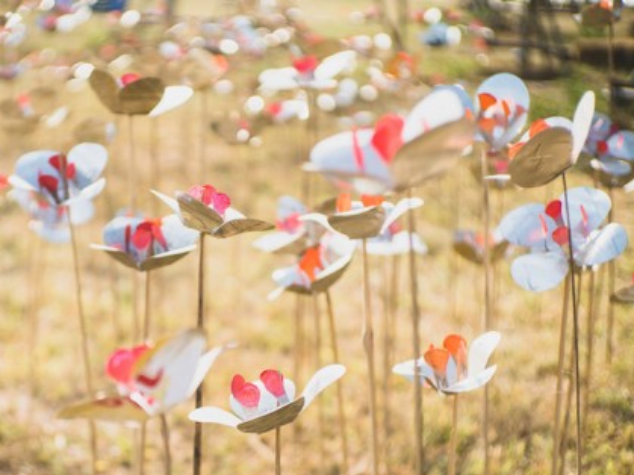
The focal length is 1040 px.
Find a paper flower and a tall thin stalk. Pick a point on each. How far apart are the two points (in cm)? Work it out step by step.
Paper flower: pixel (398, 145), depth ≈ 76.4 cm
Tall thin stalk: pixel (342, 440), depth ≈ 121.3 cm
Difference in the image plane ≈ 27.2 cm
Depth difference = 121.3 - 76.4 = 44.9 cm
Total distance = sqrt(difference in the image plane^2 + depth difference^2) = sqrt(27.2^2 + 44.9^2) = 52.5 cm
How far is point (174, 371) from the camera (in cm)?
76.5
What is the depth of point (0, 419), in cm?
177.8
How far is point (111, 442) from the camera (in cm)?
177.1
